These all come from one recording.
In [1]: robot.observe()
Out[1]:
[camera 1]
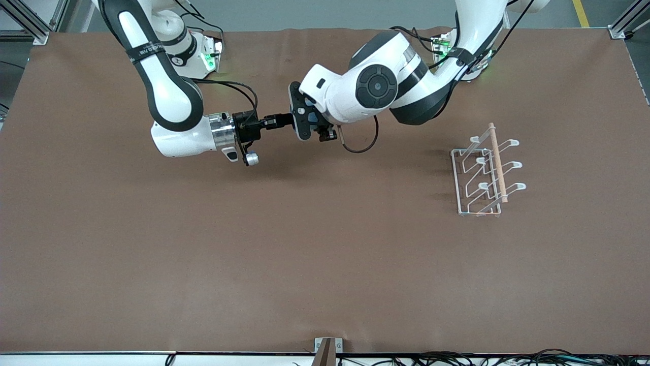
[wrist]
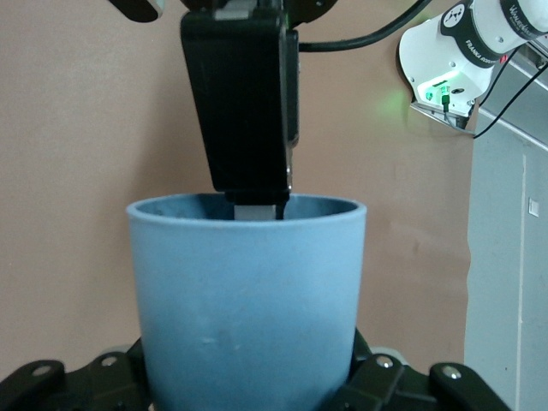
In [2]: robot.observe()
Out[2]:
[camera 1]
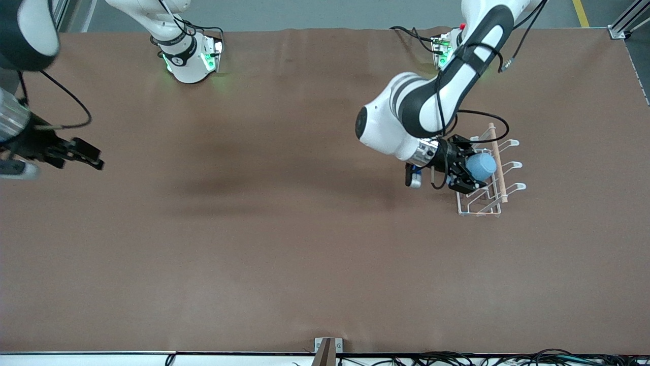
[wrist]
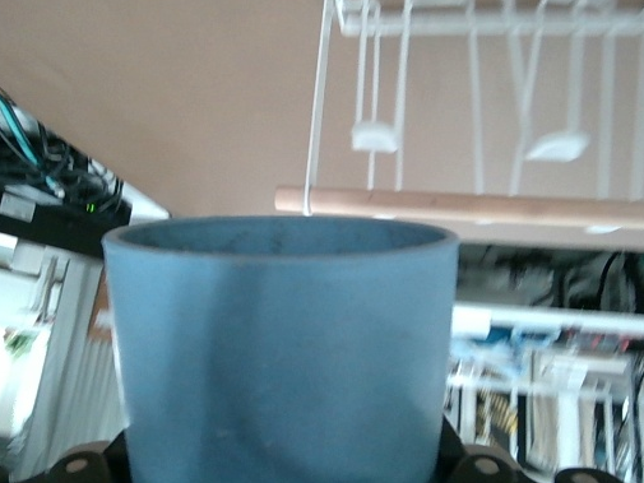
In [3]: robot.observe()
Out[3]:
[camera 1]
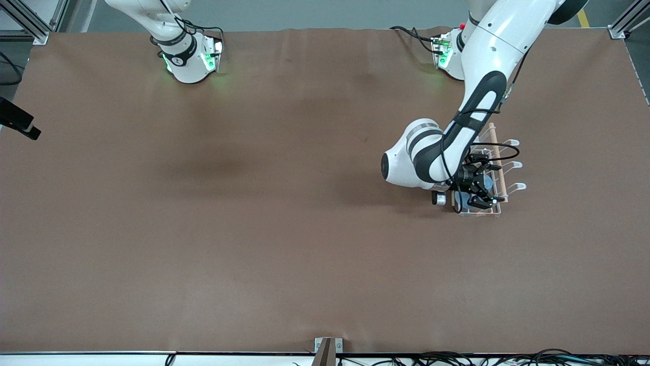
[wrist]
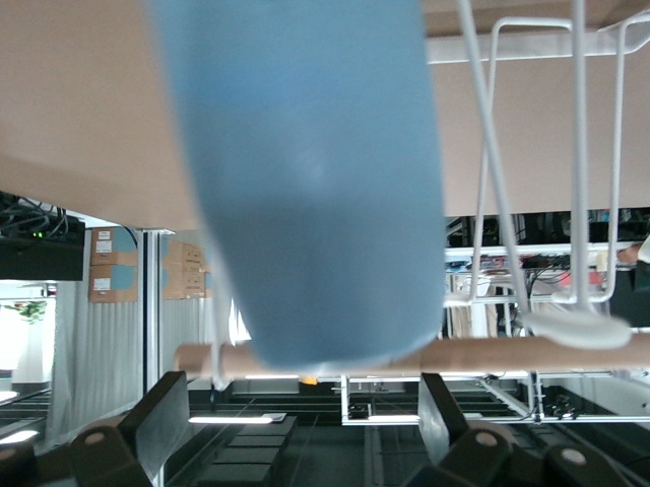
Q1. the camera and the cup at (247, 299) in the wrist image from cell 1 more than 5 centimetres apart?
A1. Yes.

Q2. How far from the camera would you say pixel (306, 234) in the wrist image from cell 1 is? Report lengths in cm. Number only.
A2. 8

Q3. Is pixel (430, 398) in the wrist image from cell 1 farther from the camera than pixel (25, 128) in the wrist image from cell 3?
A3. No.

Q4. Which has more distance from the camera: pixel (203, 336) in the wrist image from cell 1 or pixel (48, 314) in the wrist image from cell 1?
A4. pixel (48, 314) in the wrist image from cell 1

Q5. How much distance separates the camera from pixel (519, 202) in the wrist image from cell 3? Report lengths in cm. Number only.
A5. 70

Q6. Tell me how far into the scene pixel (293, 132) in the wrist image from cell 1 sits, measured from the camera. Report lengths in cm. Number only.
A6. 12

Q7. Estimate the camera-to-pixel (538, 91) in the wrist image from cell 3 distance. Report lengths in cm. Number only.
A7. 29

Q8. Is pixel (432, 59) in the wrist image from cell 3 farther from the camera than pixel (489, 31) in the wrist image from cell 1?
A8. No.

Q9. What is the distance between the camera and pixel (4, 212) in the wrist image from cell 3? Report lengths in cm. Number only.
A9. 55

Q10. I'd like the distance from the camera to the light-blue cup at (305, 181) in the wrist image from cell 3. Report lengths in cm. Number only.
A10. 10

